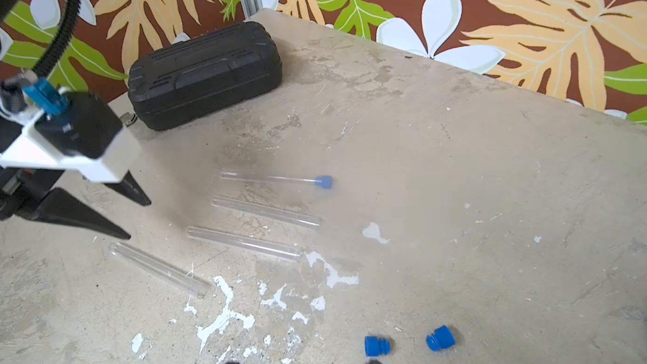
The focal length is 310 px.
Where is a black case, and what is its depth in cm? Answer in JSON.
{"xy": [219, 69], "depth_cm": 49.4}
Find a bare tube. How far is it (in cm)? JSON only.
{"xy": [262, 246], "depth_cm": 36.2}
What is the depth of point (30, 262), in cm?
41.0
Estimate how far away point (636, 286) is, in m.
0.283
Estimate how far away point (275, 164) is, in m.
0.445
